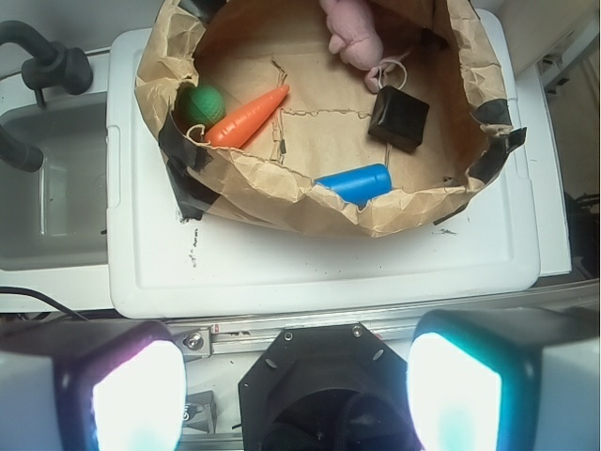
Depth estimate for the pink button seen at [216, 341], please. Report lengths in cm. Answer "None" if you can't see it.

None

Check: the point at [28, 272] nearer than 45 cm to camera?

Yes

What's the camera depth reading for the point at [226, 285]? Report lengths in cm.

29.2 cm

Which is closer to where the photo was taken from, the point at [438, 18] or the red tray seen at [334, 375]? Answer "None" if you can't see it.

None

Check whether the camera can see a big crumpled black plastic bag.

No

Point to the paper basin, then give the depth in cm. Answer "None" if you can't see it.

[282, 184], 17.6 cm

